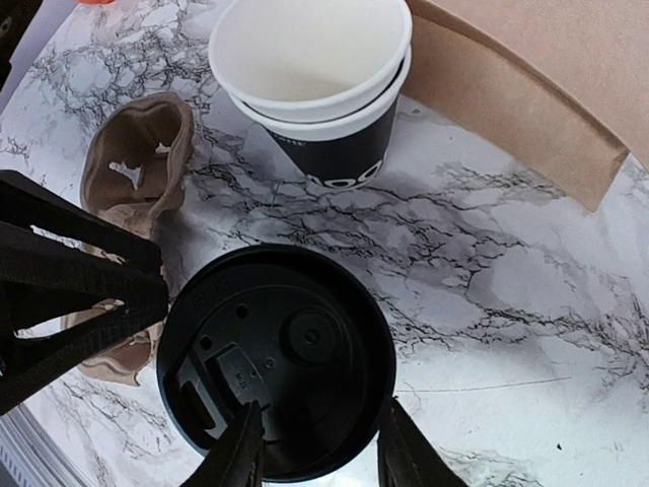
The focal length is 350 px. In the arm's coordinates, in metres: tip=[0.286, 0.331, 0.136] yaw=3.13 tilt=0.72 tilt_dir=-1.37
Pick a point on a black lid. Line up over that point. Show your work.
Black lid: at (274, 325)
Where the gripper would land: (322, 414)
Error right in the image ≈ -0.015 m
Error up in the image ≈ 0.028 m
Image right, in the arm's axes = (cos(yaw), sin(yaw)) = (cos(3.13), sin(3.13)) = (-1.000, 0.012)
Image up, in the arm's axes = (-sin(yaw), cos(yaw)) = (-0.012, -1.000)
Move = error right × image right + error up × image up = -0.015 × (-1.000, 0.012) + 0.028 × (-0.012, -1.000) = (0.015, -0.028) m
Target = tip + move = (0.286, 0.331) + (0.015, -0.028) = (0.301, 0.303) m
Distance to move = √(0.015² + (-0.028)²) = 0.032 m
Lined up before moving (within 0.02 m)? 0.032 ≥ 0.02, so no
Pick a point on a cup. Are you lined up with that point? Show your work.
Cup: at (302, 61)
Where the gripper would land: (322, 414)
Error right in the image ≈ -0.006 m
Error up in the image ≈ 0.128 m
Image right, in the arm's axes = (cos(yaw), sin(yaw)) = (cos(3.13), sin(3.13)) = (-1.000, 0.012)
Image up, in the arm's axes = (-sin(yaw), cos(yaw)) = (-0.012, -1.000)
Move = error right × image right + error up × image up = -0.006 × (-1.000, 0.012) + 0.128 × (-0.012, -1.000) = (0.004, -0.128) m
Target = tip + move = (0.286, 0.331) + (0.004, -0.128) = (0.290, 0.203) m
Distance to move = √(0.004² + (-0.128)²) = 0.128 m
Lined up (within 0.02 m)? 0.128 ≥ 0.02, so no
